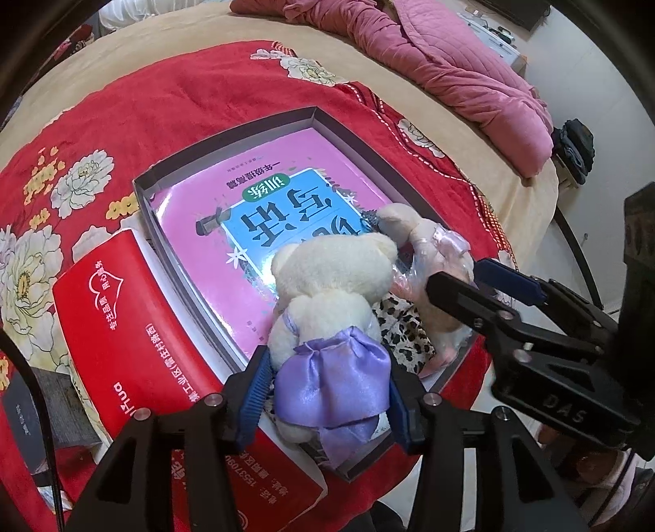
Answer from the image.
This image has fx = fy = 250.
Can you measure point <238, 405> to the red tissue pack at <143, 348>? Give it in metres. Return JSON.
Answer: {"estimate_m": 0.056}
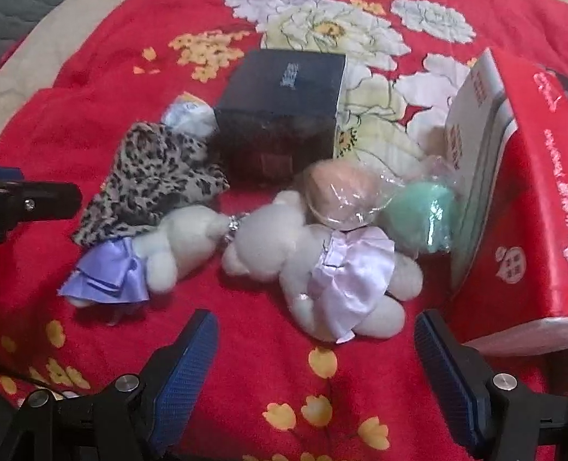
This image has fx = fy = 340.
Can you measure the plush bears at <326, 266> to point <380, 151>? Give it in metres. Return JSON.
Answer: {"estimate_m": 0.116}
